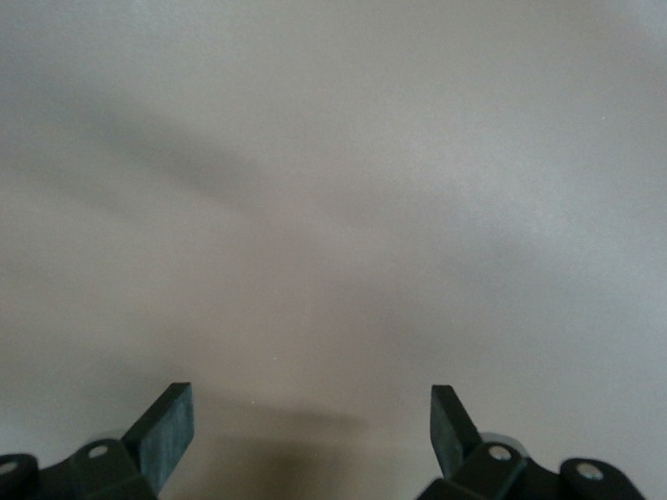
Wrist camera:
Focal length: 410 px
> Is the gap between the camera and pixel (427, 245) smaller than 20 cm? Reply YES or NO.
NO.
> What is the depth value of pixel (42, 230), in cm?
Its depth is about 32.5 cm.
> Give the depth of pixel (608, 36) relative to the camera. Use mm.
Estimated at 307 mm.
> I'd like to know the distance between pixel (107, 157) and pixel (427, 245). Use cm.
That's roughly 27.0 cm.
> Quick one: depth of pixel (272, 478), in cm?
I'd say 43.8 cm.
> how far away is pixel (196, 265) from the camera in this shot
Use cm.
That's 34.6 cm.
